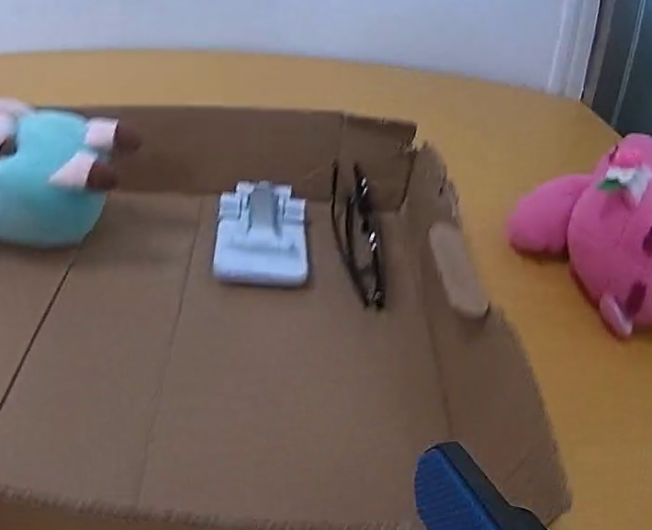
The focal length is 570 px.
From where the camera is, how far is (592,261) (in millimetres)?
420

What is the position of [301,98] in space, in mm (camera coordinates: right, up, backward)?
(-25, 215, -716)

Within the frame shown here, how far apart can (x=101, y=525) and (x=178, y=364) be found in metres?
0.158

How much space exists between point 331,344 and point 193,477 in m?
0.126

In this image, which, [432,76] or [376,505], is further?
[432,76]

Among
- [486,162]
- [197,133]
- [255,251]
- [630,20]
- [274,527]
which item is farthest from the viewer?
[630,20]

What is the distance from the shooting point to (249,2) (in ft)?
2.684

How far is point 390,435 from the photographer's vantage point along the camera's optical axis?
306mm

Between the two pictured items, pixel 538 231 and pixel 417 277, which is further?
pixel 538 231

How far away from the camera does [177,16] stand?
816mm

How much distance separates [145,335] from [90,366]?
4.1 centimetres

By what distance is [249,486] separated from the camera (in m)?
0.265

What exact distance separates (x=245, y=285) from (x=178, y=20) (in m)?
0.615

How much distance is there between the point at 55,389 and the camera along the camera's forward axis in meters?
0.288

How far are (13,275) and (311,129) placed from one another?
0.859 ft

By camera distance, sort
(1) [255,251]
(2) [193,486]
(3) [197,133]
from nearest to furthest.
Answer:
(2) [193,486] < (1) [255,251] < (3) [197,133]

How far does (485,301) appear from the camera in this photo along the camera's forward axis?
304mm

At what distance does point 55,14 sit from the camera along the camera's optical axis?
78.1 centimetres

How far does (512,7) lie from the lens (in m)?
0.855

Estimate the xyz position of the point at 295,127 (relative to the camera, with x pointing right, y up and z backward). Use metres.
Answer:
(-0.022, 0.113, -0.456)

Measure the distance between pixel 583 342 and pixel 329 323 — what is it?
0.208 meters

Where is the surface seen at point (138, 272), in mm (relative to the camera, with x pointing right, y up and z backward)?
(-132, -5, -382)

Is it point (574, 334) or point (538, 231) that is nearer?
point (574, 334)
